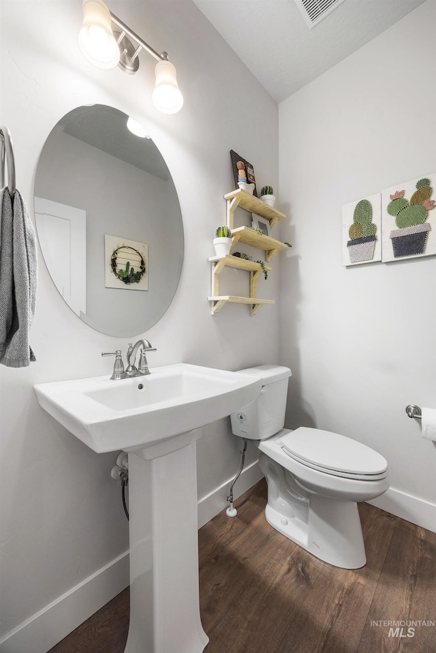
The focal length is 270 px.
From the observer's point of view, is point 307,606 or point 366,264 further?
point 366,264

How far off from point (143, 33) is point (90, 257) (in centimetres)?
100

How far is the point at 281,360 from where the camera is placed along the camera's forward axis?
6.53 ft

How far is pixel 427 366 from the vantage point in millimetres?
1396

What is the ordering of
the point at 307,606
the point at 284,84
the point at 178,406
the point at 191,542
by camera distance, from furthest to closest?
the point at 284,84
the point at 307,606
the point at 191,542
the point at 178,406

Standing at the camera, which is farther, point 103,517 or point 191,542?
point 103,517

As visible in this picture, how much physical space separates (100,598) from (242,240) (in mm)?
1714

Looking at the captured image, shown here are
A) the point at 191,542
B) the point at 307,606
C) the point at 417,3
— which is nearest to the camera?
the point at 191,542

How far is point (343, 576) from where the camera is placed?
3.73 feet

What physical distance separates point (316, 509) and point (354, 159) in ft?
6.18

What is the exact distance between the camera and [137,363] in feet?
3.69

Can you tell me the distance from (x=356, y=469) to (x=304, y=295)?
1.09 metres

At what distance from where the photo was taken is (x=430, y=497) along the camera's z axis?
140 cm

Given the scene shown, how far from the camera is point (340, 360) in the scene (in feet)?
5.58

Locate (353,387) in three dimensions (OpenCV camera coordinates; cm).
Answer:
(81, 37, 165)

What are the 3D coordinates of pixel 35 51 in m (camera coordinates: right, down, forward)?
(-0.57, -0.86, 0.86)

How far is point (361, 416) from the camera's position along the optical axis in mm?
1618

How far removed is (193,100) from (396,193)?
1.15m

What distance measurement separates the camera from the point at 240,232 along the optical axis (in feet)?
4.79

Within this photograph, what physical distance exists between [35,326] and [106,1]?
125cm

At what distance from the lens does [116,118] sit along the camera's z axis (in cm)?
106

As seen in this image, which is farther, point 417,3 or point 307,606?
point 417,3

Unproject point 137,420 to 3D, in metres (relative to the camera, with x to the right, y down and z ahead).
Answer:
(-0.18, 0.20, 0.60)
